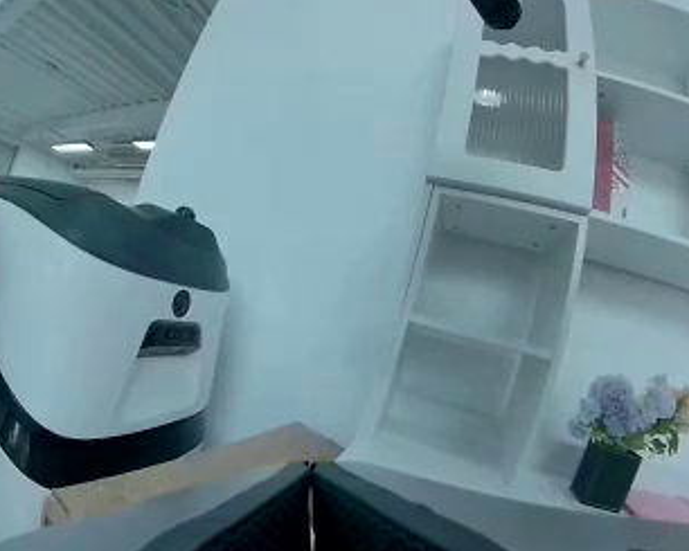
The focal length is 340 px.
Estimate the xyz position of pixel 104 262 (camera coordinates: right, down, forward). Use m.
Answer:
(-0.356, -0.025, 0.436)

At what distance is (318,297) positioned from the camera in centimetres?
90.4

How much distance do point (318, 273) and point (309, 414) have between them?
38.1cm

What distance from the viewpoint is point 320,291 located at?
90.5 centimetres

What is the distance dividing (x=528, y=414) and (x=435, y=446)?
194 millimetres

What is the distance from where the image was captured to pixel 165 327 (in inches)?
21.56

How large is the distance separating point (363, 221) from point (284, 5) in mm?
1036

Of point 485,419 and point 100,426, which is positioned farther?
point 485,419

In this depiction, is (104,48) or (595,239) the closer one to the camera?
(595,239)

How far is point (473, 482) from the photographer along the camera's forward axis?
51.1 centimetres

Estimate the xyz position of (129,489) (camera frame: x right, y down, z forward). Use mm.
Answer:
(-268, 271, 331)

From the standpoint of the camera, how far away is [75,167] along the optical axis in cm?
463.9

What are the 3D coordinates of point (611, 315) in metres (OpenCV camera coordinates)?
(0.622, 0.084, 0.695)

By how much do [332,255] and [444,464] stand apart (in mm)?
575

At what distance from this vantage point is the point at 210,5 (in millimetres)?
1465

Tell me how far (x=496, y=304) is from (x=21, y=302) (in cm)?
92.4

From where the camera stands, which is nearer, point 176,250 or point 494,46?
point 176,250

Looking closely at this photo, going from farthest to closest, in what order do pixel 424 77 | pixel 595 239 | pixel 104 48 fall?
1. pixel 104 48
2. pixel 424 77
3. pixel 595 239

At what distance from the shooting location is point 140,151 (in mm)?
3805

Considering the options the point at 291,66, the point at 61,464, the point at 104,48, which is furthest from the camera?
the point at 104,48

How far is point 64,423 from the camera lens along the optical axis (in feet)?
1.250

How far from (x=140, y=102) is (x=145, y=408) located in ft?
12.352

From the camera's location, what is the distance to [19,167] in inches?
158.25
